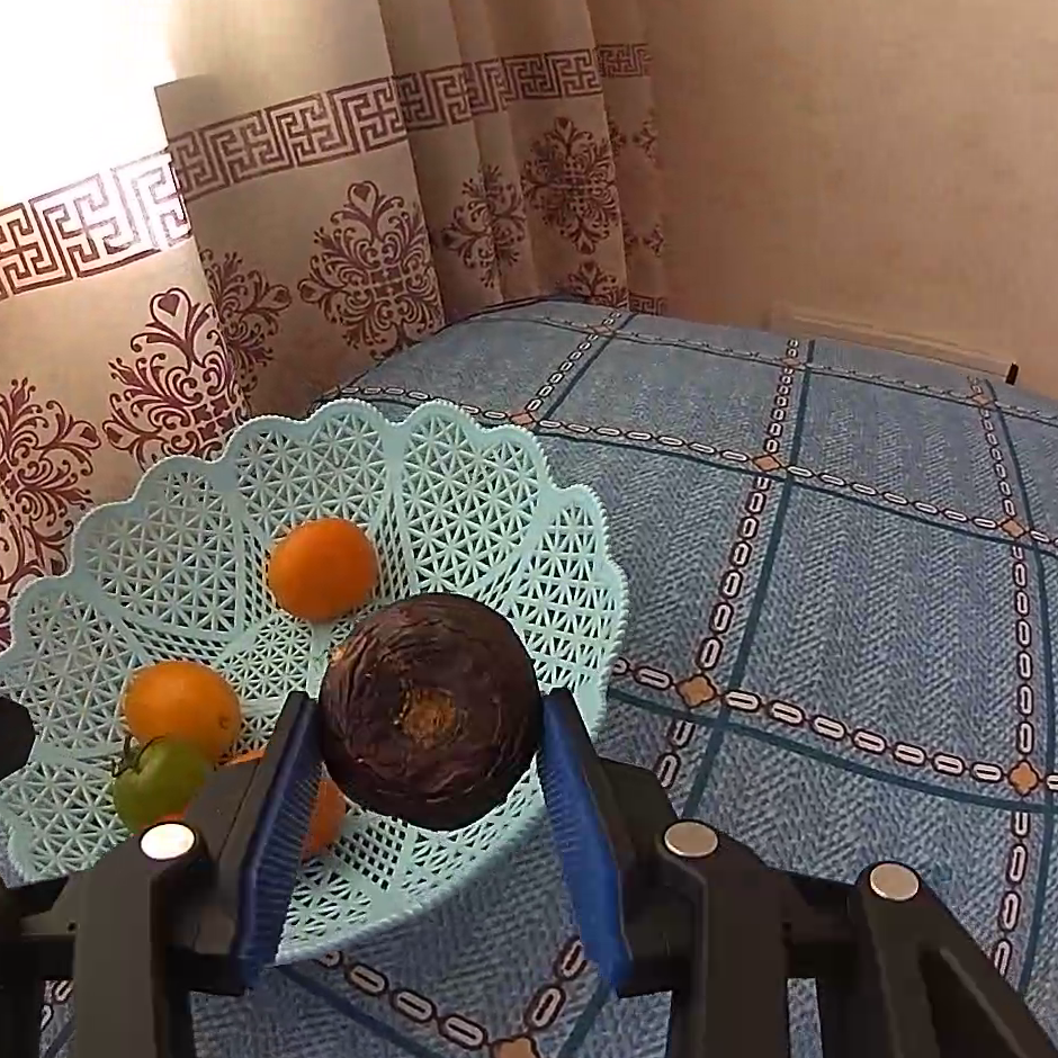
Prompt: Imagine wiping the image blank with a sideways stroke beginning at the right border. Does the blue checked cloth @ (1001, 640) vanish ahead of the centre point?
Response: yes

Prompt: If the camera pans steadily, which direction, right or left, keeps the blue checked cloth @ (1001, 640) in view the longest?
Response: right

